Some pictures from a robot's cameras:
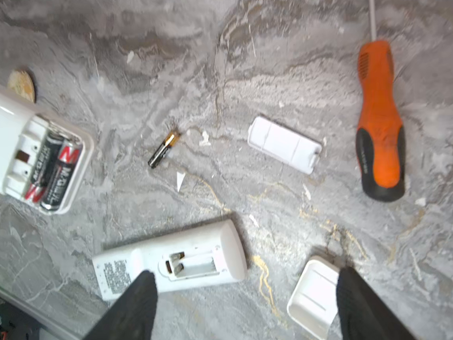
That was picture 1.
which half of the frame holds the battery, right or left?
left
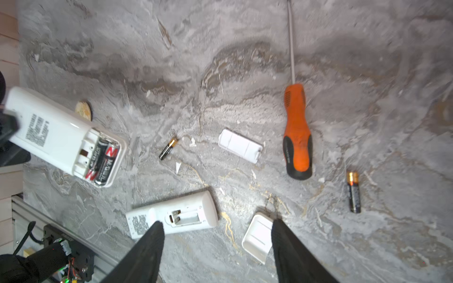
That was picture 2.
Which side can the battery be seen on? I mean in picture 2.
left
